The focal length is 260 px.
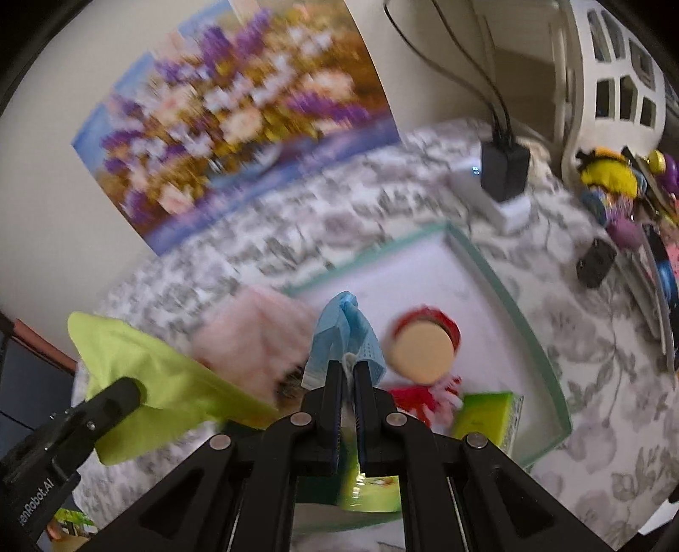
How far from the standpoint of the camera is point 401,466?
65mm

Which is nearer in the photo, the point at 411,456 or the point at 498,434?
the point at 411,456

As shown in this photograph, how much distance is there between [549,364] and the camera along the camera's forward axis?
147 mm

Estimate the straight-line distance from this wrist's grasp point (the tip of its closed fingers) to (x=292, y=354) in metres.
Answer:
0.089

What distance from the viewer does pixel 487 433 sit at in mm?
135

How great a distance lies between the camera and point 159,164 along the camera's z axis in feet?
1.163

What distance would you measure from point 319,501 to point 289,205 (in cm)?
39.8

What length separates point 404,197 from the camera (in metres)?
0.322

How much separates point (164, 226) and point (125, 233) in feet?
0.623

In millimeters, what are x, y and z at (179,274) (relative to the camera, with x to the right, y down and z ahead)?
(-318, -47, 430)

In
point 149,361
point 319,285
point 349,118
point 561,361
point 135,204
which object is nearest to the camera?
point 149,361

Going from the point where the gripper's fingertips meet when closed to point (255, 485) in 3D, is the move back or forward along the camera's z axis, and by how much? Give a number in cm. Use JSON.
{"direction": "back", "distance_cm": 7.7}

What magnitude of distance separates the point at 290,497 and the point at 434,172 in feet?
1.280

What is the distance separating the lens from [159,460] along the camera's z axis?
24.4cm

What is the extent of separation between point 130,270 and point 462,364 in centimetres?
82.6

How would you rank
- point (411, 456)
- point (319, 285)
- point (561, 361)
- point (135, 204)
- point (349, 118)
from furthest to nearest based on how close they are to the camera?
point (135, 204) > point (349, 118) > point (319, 285) > point (561, 361) > point (411, 456)

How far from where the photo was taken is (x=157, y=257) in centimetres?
52.2

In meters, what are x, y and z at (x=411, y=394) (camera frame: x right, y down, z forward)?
(0.051, 0.072, 0.184)

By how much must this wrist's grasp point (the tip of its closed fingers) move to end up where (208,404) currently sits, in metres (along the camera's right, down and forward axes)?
(-0.090, 0.032, 0.015)

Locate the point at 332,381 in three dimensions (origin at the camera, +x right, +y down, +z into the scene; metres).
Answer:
(-0.005, 0.033, 0.102)

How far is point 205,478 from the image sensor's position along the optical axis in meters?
0.050

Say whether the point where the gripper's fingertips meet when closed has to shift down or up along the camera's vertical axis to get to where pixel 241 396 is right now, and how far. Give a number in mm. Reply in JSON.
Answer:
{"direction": "down", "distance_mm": 26}

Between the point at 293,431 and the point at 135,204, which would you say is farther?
the point at 135,204

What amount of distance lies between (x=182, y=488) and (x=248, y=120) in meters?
0.471

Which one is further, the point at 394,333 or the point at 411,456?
the point at 394,333

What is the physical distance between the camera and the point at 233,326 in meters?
0.204

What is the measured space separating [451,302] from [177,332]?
15.21 inches
